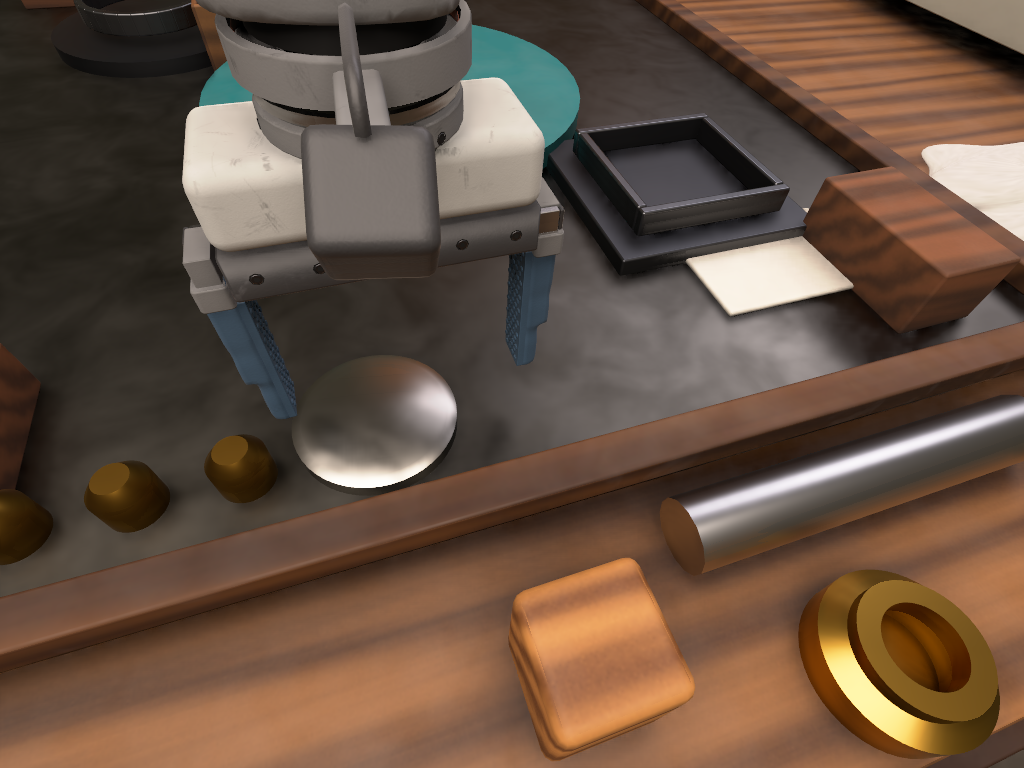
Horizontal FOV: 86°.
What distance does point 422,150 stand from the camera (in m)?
0.099

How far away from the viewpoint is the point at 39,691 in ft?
0.788

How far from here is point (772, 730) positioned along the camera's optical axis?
24.2 cm

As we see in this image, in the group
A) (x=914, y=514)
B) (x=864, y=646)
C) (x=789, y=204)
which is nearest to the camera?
(x=864, y=646)

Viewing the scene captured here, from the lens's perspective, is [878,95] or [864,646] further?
[878,95]

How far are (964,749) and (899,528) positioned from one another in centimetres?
11.2

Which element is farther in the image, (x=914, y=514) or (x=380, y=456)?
(x=914, y=514)

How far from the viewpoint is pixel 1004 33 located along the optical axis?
0.691 m

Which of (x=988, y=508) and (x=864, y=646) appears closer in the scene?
(x=864, y=646)

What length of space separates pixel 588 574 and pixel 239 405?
8.22 inches

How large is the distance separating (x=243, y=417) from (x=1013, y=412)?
43.1 cm

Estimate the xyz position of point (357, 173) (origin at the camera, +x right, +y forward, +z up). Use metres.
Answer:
(-0.027, 0.097, 0.037)

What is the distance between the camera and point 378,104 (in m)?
0.125

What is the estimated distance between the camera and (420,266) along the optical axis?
0.359 feet

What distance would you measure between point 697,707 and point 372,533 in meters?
0.166

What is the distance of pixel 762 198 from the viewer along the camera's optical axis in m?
0.398

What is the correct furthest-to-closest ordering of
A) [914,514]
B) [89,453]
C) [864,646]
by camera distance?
[914,514]
[89,453]
[864,646]

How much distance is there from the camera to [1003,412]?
31.0cm

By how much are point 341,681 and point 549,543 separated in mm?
118

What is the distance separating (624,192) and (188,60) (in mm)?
473

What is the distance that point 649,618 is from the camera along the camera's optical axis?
0.208 meters

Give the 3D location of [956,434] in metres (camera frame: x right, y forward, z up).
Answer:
(0.244, 0.299, -0.028)

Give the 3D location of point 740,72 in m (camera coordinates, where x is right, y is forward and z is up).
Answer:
(0.247, 0.591, 0.337)
